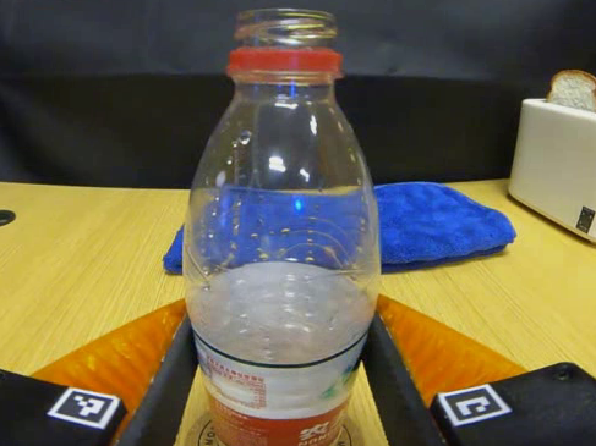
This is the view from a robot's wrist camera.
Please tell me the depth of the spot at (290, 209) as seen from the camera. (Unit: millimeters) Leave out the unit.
86
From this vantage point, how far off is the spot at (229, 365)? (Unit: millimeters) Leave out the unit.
96
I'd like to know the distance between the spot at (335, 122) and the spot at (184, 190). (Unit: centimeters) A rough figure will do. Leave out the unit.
44
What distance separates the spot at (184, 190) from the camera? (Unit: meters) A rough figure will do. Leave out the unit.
0.50
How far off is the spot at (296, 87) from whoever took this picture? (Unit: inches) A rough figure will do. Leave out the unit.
3
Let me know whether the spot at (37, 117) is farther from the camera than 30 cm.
Yes.
